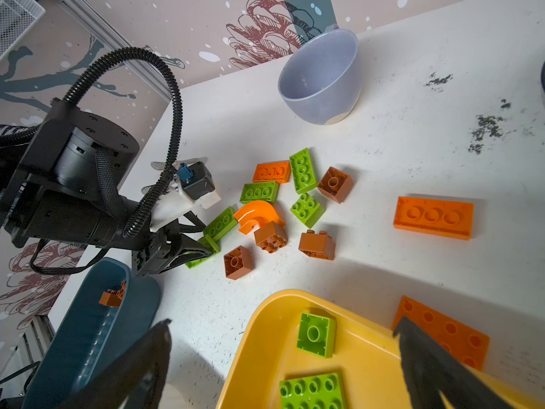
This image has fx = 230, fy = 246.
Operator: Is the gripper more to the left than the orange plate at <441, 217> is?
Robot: yes
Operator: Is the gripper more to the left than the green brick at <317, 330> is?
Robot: yes
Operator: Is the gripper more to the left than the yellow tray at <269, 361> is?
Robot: no
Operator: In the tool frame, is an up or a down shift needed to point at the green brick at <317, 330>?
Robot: For pointing at the green brick at <317, 330>, the required vertical shift in the end effector's frame is down.
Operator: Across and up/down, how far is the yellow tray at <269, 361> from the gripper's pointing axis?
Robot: It's 1.5 cm to the left and 15.7 cm down.
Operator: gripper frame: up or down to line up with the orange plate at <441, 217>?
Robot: It's down in the gripper's frame.
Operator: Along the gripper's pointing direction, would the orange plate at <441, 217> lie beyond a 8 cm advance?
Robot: yes
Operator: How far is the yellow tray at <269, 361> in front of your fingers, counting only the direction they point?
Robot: About 8.0 cm, forward only.
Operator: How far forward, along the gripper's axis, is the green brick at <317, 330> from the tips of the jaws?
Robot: Roughly 8.7 cm.
